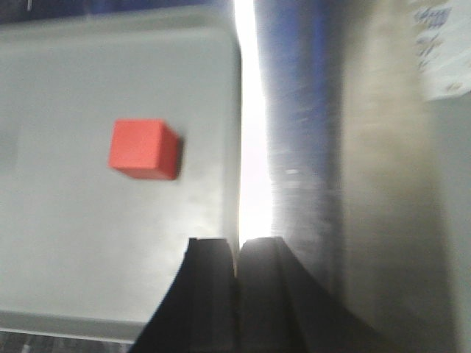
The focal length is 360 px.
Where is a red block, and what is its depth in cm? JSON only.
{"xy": [143, 149], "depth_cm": 25.2}
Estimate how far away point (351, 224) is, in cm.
24.8
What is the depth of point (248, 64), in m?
0.309
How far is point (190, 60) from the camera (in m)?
0.318
